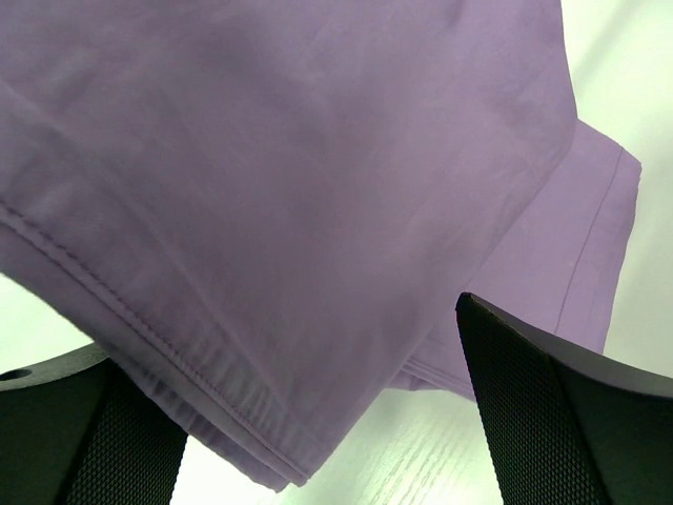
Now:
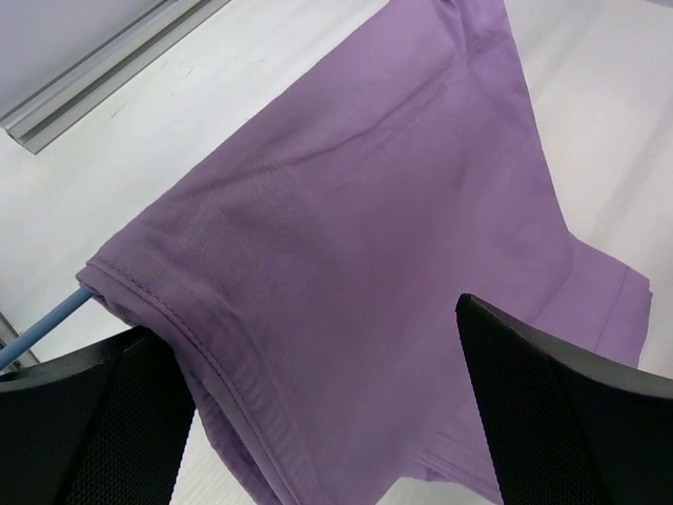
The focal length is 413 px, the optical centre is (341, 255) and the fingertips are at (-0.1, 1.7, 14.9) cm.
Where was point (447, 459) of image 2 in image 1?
[433, 364]
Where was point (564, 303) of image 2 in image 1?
[555, 188]
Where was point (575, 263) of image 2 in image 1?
[575, 136]
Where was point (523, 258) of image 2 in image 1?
[522, 124]
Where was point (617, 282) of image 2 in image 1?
[612, 165]
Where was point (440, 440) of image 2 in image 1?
[427, 344]
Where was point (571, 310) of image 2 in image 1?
[563, 196]
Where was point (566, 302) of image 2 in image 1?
[558, 187]
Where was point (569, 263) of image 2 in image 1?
[570, 134]
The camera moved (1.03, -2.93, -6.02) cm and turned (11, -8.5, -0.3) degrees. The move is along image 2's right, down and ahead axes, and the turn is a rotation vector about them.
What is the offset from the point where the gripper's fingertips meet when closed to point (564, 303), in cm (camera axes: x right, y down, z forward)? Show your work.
In image 1: (555, 188)
Lens distortion: small
Corrected for the turn = (555, 188) rotated by (-11, 8.5, 0.3) degrees = (637, 267)
Disparity in x = 637 - 564 = 73 px
Pixels from centre = 637 - 341 = 296 px
Depth = (focal length * move right - pixels from centre * move ahead) / disparity = (413 * 1.03 - 296 * (-6.02)) / 73 = (425.39 - (-1781.92)) / 73 = 2207.31 / 73 = 30.2 cm
Right of the camera = (x - centre x) * depth / focal length = (564 - 341) * 30.2 / 413 = 16.3 cm
Down from the camera = (y - centre y) * depth / focal length = (303 - 255) * 30.2 / 413 = 3.5 cm
Offset = (right, down, depth) - fingertips = (16.3, 3.5, 30.2) - (-0.1, 1.7, 14.9) = (16.4, 1.8, 15.3) cm
Between the fingers? no
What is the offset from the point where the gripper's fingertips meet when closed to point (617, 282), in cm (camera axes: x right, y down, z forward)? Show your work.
In image 1: (612, 165)
Lens distortion: small
Corrected for the turn = (612, 165) rotated by (-11, 8.5, 0.3) degrees = (702, 242)
Disparity in x = 702 - 617 = 85 px
Pixels from centre = 702 - 341 = 361 px
Depth = (focal length * move right - pixels from centre * move ahead) / disparity = (413 * 1.03 - 361 * (-6.02)) / 85 = (425.39 - (-2173.22)) / 85 = 2598.61 / 85 = 30.6 cm
Right of the camera: about 20.8 cm
Down from the camera: about 2.0 cm
Offset = (right, down, depth) - fingertips = (20.8, 2.0, 30.6) - (-0.1, 1.7, 14.9) = (20.9, 0.3, 15.7) cm
Between the fingers? no
